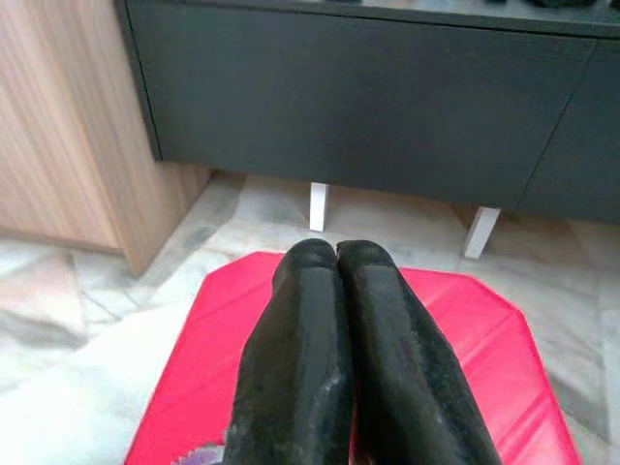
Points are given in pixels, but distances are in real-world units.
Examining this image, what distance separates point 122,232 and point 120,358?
0.804ft

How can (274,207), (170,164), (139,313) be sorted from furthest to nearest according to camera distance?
1. (274,207)
2. (170,164)
3. (139,313)

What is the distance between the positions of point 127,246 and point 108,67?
0.348 metres

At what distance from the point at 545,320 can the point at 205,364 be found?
2.667 ft

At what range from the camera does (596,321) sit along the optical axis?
83.8 centimetres

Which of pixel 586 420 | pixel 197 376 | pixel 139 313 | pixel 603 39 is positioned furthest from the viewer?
pixel 139 313

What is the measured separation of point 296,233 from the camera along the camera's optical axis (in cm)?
102.1

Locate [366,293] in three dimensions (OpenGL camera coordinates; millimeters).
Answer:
(10, -11, -70)

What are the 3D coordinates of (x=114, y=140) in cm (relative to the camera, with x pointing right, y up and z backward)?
(-36.5, 16.3, -73.3)

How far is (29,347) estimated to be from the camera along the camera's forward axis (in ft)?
2.471

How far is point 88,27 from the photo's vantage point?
0.631 metres

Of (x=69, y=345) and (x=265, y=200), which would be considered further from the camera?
(x=265, y=200)

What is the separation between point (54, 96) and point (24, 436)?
54.4 cm

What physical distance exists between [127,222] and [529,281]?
2.956ft

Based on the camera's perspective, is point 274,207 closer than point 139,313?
No

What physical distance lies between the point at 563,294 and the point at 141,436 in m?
0.942

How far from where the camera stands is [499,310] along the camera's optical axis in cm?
31.4

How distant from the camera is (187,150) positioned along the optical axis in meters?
0.832

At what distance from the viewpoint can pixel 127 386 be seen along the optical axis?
0.703 metres

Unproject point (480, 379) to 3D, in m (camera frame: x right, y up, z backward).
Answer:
(0.116, -0.103, -0.268)

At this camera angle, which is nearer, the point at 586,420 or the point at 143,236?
the point at 586,420

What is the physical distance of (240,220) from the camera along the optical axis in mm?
1058

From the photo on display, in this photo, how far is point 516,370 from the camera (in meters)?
0.274
